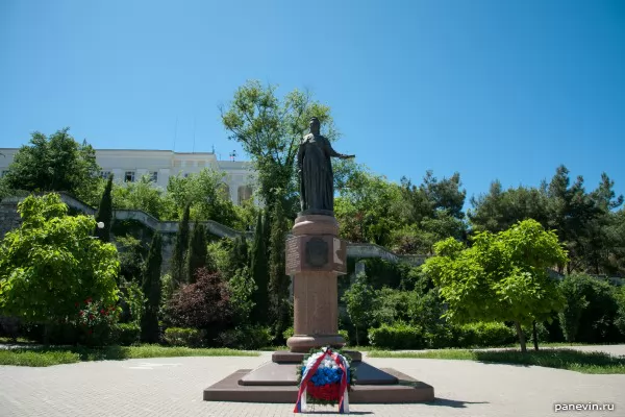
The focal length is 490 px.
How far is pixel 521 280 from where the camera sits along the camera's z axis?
16047mm

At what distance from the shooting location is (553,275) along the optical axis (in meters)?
33.2

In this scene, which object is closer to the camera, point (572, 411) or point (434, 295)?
point (572, 411)

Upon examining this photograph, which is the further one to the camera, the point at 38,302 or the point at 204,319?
the point at 204,319

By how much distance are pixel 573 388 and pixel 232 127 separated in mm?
33063

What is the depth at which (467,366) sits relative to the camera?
15078mm

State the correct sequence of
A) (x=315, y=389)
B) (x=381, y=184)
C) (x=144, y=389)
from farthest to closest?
(x=381, y=184) > (x=144, y=389) > (x=315, y=389)

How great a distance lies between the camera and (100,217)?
93.8 ft

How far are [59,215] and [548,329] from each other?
88.7 ft

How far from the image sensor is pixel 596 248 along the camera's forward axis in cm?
3869

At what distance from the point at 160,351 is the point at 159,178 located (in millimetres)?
44911

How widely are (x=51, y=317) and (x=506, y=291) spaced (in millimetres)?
15931

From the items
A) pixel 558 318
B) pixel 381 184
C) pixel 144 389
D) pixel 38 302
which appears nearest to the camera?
pixel 144 389

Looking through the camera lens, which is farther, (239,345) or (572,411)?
(239,345)

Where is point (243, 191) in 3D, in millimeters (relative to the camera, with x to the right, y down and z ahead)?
(-9382, -2328, 66750)

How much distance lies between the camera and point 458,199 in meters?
45.8

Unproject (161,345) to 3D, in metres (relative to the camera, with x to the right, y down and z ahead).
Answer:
(-7.34, 6.68, 24.03)

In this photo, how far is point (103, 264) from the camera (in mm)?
18359

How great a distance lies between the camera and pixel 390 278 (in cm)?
3164

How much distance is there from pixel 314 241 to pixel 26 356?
9.58 metres

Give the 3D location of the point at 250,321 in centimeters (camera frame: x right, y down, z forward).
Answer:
(-328, 598, 2609)

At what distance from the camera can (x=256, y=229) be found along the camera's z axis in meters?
28.5

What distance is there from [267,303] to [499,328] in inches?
478
